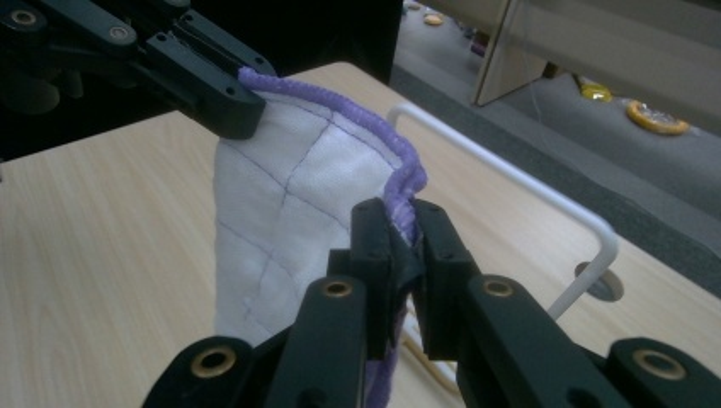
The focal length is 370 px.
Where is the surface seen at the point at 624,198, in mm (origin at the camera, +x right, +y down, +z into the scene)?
(1017, -22, 1406)

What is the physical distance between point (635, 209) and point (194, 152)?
5.006 ft

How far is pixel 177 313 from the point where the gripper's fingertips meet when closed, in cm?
29.7

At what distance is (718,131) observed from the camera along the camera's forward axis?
1169mm

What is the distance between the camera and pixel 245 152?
13.7 cm

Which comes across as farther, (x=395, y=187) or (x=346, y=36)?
(x=346, y=36)

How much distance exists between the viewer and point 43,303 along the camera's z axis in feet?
1.089

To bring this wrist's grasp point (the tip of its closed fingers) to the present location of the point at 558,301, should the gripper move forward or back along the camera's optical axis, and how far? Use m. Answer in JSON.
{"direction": "forward", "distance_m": 0.110}

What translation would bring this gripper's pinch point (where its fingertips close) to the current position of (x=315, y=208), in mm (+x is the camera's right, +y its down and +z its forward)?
(-23, -5, 9)

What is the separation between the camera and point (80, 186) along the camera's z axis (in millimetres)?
431

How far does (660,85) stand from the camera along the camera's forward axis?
122.7cm

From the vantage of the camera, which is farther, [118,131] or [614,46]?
[614,46]

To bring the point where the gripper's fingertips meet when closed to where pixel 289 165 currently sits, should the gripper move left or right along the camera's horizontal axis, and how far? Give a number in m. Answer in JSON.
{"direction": "left", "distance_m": 0.033}

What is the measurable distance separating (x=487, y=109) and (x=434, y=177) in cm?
144.5

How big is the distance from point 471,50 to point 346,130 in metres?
2.382

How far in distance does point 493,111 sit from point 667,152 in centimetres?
77.2

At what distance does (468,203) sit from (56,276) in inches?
17.46

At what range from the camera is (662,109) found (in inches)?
49.44

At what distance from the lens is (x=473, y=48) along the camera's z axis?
219.9cm

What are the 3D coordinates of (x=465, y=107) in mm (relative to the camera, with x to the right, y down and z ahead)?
(507, -462, 1777)

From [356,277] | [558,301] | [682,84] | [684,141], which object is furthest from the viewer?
[684,141]

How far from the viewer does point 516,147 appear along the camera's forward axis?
1587 mm

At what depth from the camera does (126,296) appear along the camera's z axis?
1.121 ft

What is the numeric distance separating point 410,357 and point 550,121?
68.24 inches

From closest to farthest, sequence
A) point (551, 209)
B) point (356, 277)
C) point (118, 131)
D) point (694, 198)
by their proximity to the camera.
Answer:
point (356, 277)
point (551, 209)
point (118, 131)
point (694, 198)

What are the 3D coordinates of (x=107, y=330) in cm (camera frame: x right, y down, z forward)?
(-21.9, 11.1, 31.9)

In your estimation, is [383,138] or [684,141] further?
[684,141]
